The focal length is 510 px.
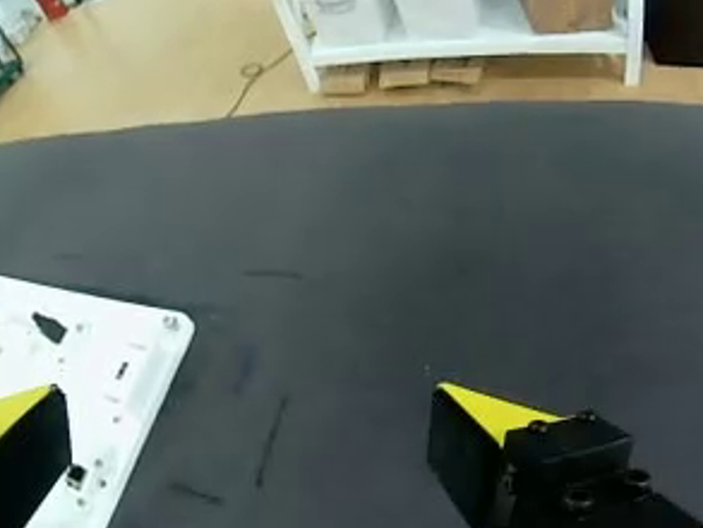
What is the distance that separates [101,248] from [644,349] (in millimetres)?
438

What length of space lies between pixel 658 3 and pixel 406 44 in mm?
794

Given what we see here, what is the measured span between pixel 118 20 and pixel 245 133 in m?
2.827

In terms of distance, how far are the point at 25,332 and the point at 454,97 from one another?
1.348 metres

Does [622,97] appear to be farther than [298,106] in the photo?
No

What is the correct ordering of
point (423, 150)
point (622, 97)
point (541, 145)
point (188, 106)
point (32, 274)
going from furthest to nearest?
point (188, 106) > point (622, 97) > point (32, 274) > point (423, 150) > point (541, 145)

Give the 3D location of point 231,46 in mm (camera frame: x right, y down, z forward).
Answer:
(-485, -910, 1948)

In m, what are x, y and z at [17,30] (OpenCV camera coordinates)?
(-2.440, -1.732, 2.886)

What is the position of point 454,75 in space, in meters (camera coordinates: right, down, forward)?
(0.321, -0.550, 1.424)

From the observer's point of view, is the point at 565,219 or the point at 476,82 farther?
the point at 476,82

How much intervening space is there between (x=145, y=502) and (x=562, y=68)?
153.3 centimetres

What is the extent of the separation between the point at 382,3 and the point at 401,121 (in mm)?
1152

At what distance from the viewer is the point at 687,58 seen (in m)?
1.207

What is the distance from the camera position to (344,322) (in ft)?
1.066

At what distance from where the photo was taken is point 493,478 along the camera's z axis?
88 millimetres

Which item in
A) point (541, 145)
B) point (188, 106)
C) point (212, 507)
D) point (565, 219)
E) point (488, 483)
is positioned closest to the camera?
point (488, 483)

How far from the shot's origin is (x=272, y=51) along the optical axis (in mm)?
1833

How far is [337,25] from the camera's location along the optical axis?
4.693 feet

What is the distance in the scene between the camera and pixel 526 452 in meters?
0.081

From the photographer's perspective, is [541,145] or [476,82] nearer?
[541,145]

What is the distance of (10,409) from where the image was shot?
0.267ft

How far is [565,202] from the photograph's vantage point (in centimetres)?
33.5

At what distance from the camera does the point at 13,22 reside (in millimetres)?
2929
